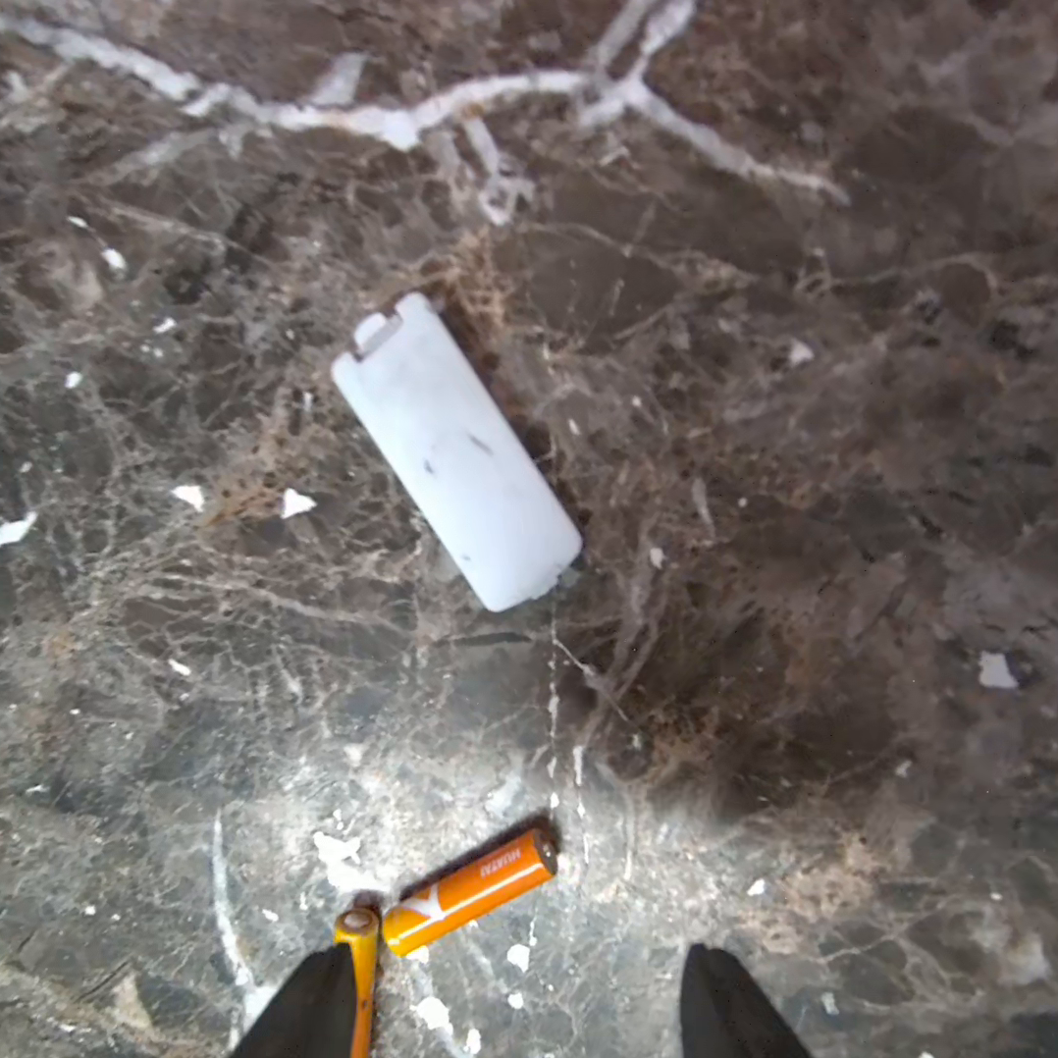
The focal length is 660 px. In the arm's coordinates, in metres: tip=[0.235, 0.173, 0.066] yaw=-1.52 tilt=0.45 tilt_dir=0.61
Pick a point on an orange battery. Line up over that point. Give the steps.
Orange battery: pixel (517, 865)
Spot straight below the gripper: (569, 826)
Error right in the image ≈ -0.009 m
Error up in the image ≈ -0.006 m
Image right, in the arm's axes = (cos(yaw), sin(yaw)) = (cos(-1.52), sin(-1.52)) = (0.051, -0.999)
Image up, in the arm's axes = (-sin(yaw), cos(yaw)) = (0.999, 0.051)
Move = error right · image right + error up · image up = -0.009 · (0.051, -0.999) + (-0.006) · (0.999, 0.051) = (-0.006, 0.009) m
Goal = tip + move = (0.235, 0.173) + (-0.006, 0.009) = (0.229, 0.182) m
Distance to move = √((-0.006)² + 0.009²) = 0.011 m
Lined up before moving (within 0.02 m)? 0.011 < 0.02, so yes
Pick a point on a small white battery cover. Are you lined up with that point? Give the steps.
Small white battery cover: pixel (413, 390)
Spot straight below the gripper: (569, 826)
Error right in the image ≈ -0.031 m
Error up in the image ≈ 0.089 m
Image right, in the arm's axes = (cos(yaw), sin(yaw)) = (cos(-1.52), sin(-1.52)) = (0.051, -0.999)
Image up, in the arm's axes = (-sin(yaw), cos(yaw)) = (0.999, 0.051)
Move = error right · image right + error up · image up = -0.031 · (0.051, -0.999) + 0.089 · (0.999, 0.051) = (0.087, 0.036) m
Goal = tip + move = (0.235, 0.173) + (0.087, 0.036) = (0.322, 0.209) m
Distance to move = √(0.087² + 0.036²) = 0.094 m
Lined up (within 0.02 m)? 0.094 ≥ 0.02, so no
